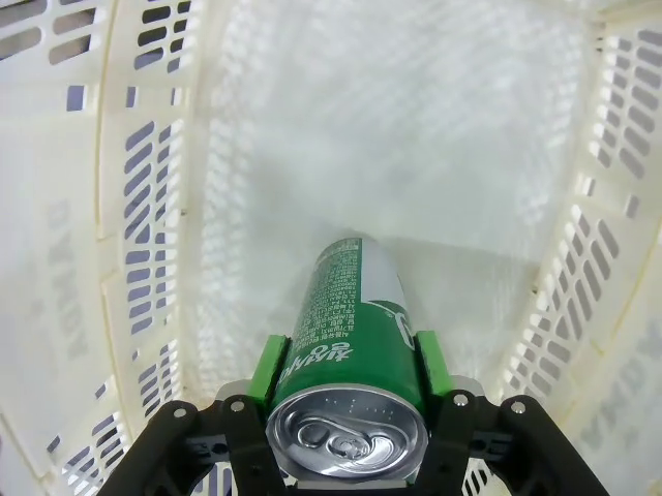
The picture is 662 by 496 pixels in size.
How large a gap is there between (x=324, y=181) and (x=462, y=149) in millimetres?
83

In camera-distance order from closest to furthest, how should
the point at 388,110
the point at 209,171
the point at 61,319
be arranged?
the point at 61,319
the point at 388,110
the point at 209,171

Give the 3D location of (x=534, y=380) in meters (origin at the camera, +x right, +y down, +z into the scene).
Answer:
(0.122, 0.075, 0.193)

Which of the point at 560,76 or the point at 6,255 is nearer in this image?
the point at 6,255

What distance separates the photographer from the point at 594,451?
116 millimetres

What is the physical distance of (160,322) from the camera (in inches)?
8.99

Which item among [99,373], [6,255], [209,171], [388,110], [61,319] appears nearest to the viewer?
[6,255]

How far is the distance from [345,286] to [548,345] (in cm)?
12.9

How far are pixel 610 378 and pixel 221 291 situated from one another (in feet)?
0.781

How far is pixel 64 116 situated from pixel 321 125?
138 millimetres

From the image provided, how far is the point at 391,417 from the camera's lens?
0.101 m

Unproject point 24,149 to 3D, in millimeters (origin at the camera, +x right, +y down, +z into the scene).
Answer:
(-101, -35, 91)

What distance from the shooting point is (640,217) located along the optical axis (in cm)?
12.4

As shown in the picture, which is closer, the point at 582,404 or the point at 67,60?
the point at 67,60

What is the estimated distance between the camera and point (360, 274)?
0.170 meters

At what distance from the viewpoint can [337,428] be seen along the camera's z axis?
10.2 centimetres

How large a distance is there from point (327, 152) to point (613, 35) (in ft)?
0.620

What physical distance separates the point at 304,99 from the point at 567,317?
19.1 cm

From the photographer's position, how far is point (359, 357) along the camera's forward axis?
11.1 cm

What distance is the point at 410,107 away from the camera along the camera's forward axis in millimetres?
195

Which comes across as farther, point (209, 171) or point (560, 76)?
point (209, 171)

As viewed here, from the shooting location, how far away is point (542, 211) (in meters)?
0.202

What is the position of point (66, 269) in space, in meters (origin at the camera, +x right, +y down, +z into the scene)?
(-0.107, 0.006, 0.127)
